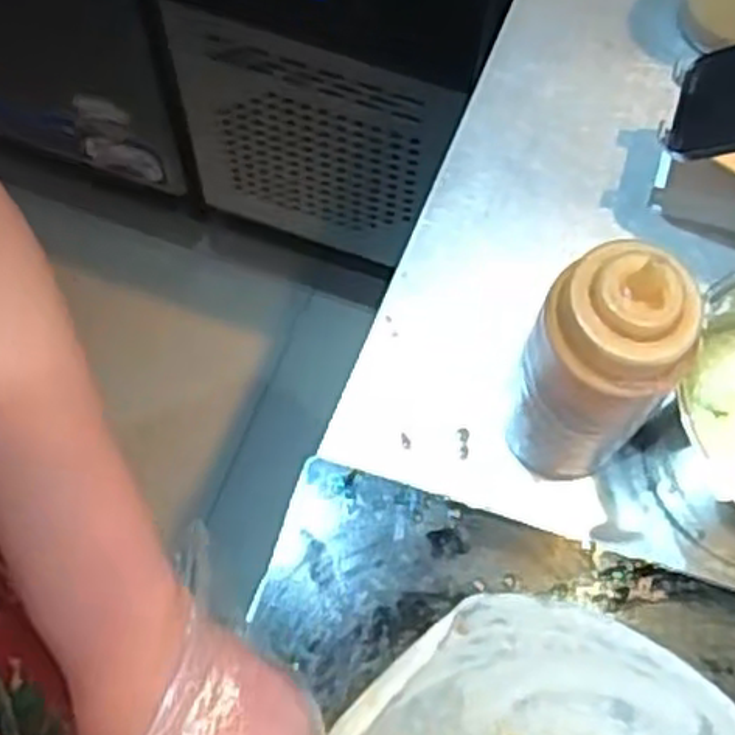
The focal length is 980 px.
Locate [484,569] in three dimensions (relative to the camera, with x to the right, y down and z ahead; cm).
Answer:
(5.6, 9.5, 49.5)

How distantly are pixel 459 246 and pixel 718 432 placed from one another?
0.182 metres

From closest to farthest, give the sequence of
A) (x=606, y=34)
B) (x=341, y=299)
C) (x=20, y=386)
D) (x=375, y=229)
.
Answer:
(x=20, y=386) → (x=606, y=34) → (x=375, y=229) → (x=341, y=299)

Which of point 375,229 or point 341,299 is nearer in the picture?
point 375,229

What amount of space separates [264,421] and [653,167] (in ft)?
2.593

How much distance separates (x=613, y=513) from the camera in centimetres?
54.9

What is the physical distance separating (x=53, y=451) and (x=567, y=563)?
25.4 cm

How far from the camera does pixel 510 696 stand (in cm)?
47.9

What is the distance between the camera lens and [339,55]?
0.902 m

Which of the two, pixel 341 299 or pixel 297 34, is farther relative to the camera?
pixel 341 299

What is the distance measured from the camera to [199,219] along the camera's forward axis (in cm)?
145.3

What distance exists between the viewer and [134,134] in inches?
46.69

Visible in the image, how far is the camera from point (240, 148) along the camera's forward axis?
113.4 centimetres

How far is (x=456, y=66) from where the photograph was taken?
2.778 feet

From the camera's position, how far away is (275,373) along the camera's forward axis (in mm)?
1342

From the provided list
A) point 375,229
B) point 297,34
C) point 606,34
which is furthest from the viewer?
point 375,229

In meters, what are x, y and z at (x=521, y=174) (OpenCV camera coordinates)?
(0.097, -0.123, 0.610)

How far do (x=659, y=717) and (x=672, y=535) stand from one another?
98 millimetres

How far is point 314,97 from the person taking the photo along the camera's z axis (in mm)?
984

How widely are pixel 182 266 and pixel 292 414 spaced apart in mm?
338

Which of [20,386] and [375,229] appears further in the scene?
[375,229]

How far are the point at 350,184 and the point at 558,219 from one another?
1.794 feet

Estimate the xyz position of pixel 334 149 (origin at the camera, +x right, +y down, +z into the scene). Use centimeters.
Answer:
(-3.6, -24.2, 106.2)
